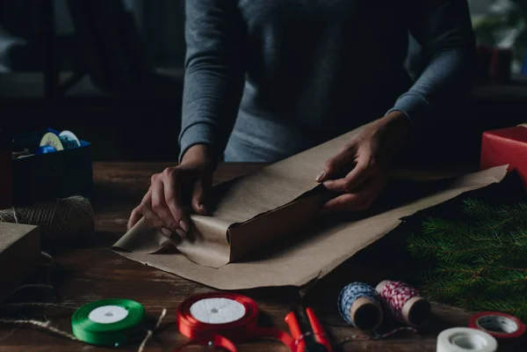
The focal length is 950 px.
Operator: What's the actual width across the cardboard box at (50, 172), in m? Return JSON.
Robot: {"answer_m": 0.14}
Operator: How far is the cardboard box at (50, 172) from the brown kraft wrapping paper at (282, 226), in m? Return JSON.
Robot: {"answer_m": 0.44}
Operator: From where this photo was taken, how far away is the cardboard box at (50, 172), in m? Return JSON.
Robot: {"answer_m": 1.65}
